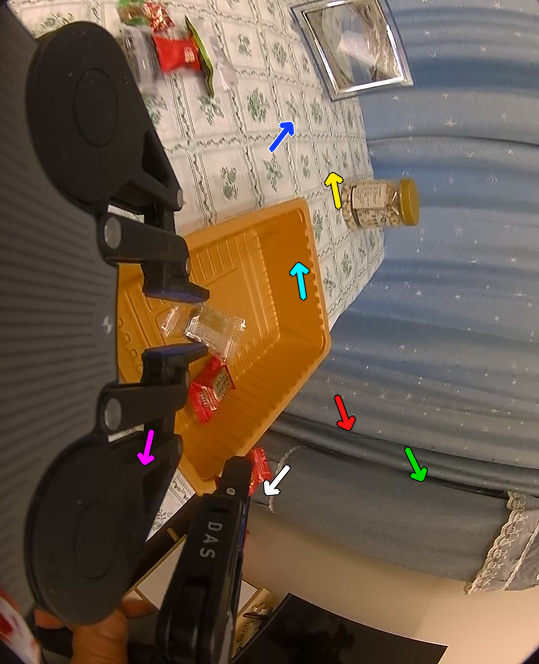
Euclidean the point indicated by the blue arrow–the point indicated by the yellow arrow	15.0 centimeters
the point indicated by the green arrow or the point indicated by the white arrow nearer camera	the point indicated by the green arrow
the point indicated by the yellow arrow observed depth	52.5 centimeters
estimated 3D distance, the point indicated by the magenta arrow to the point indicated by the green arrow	134.9 centimeters
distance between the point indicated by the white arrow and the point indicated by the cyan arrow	122.4 centimeters
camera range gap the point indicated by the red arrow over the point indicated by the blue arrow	87.5 centimeters
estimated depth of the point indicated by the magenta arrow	7.0 centimeters
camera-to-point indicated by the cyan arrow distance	38.3 centimeters
